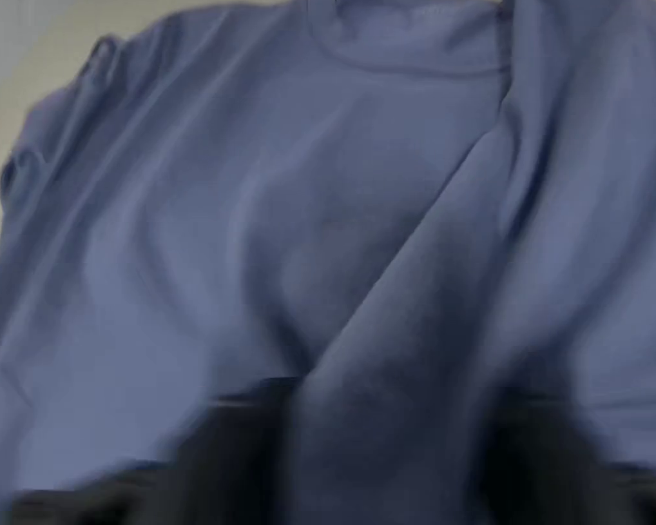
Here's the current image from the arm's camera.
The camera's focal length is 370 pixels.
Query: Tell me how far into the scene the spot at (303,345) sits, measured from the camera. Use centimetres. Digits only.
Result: 15.6
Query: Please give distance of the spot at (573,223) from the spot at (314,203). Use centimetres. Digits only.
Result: 12.3
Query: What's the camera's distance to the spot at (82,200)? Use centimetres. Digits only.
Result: 22.0
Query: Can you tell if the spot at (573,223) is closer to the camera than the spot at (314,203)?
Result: yes
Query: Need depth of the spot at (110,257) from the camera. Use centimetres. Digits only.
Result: 19.8
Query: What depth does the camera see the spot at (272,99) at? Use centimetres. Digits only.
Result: 21.9
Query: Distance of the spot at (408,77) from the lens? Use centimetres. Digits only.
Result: 20.6
